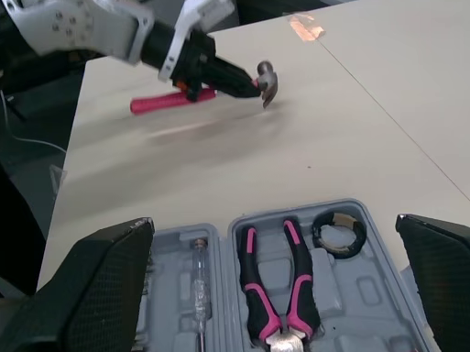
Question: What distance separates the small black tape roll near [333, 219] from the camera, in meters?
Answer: 0.309

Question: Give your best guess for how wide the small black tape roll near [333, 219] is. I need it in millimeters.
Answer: 43

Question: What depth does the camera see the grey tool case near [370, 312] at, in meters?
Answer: 0.257

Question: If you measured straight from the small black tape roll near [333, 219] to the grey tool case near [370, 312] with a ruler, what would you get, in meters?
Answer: 0.082

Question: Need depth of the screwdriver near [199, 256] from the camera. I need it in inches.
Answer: 12.0

